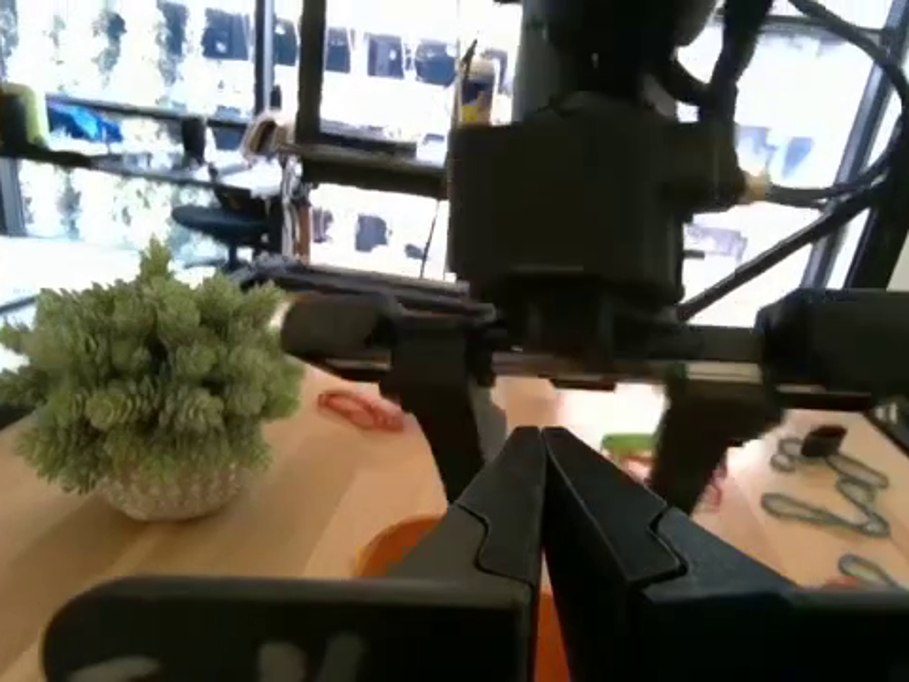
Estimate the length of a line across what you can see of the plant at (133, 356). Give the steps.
Real size ≈ 10.1 cm
Opposite edges: (122, 280), (151, 477)
Apparent size = √((151 - 122)² + (477 - 280)²) = 199 px
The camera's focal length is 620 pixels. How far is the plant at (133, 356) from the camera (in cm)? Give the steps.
Depth = focal length × real size / apparent size = 620 × 10.1 / 199 = 31.5 cm
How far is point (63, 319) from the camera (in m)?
0.29
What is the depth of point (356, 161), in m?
1.08
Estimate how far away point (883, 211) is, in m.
0.66
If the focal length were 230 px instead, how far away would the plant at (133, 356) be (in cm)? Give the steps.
Depth = focal length × real size / apparent size = 230 × 10.1 / 199 = 11.7 cm
